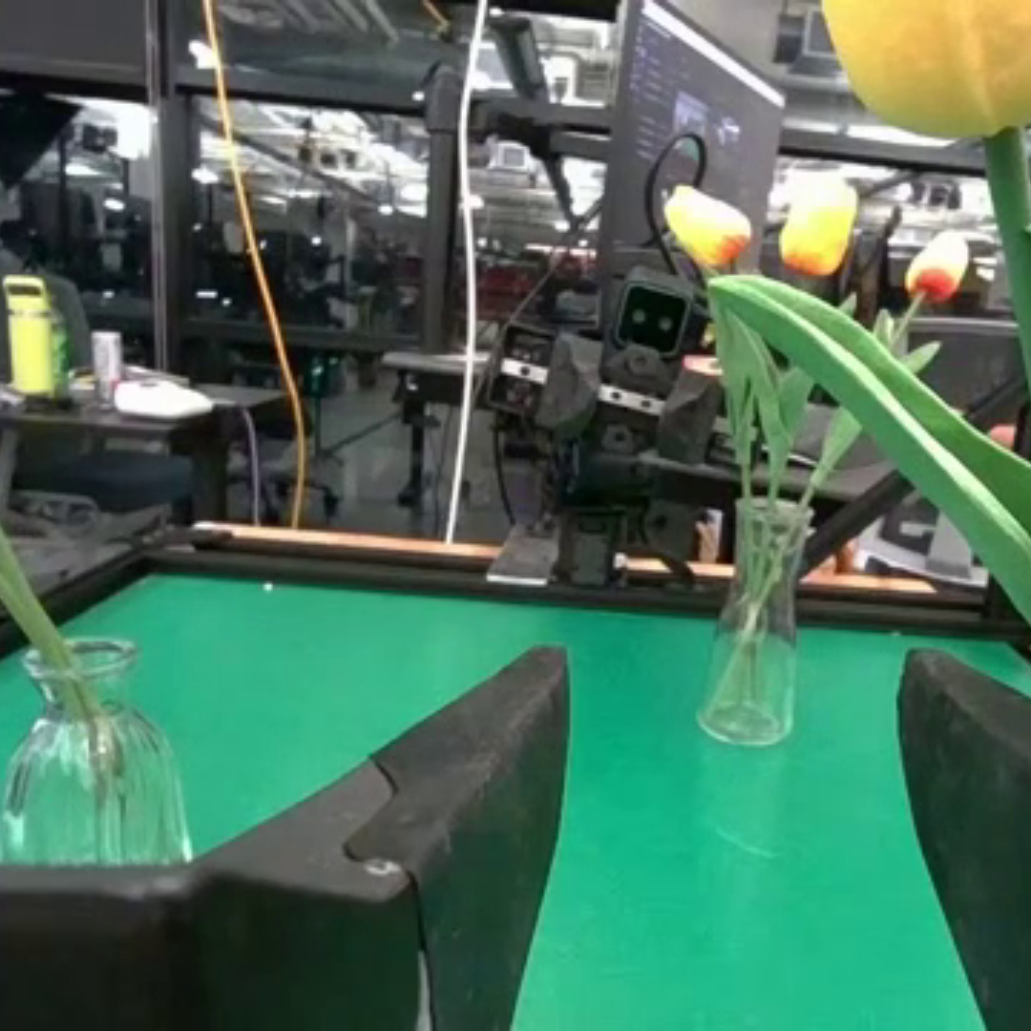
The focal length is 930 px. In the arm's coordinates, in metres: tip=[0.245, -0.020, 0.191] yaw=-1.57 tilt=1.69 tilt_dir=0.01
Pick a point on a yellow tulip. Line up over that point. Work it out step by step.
Yellow tulip: at (969, 67)
Spot straight below the gripper: (742, 687)
Error right in the picture ~ 0.012 m
Error up in the picture ~ -0.012 m, ignoring height (the point only appears above the landing spot because of the viewpoint)
Picture right, in the arm's axes = (cos(yaw), sin(yaw)) = (cos(-1.57), sin(-1.57)) = (0.001, -1.000)
Picture up, in the arm's axes = (-sin(yaw), cos(yaw)) = (1.000, 0.001)
Move = error right * picture right + error up * picture up = 0.012 * (0.001, -1.000) + (-0.012) * (1.000, 0.001) = (-0.012, -0.012) m
Goal = tip + move = (0.245, -0.020) + (-0.012, -0.012) = (0.233, -0.032) m
Length of the move = sqrt((-0.012)**2 + (-0.012)**2) = 0.017 m
Already lined up (within 0.02 m)? 0.017 < 0.02, so yes
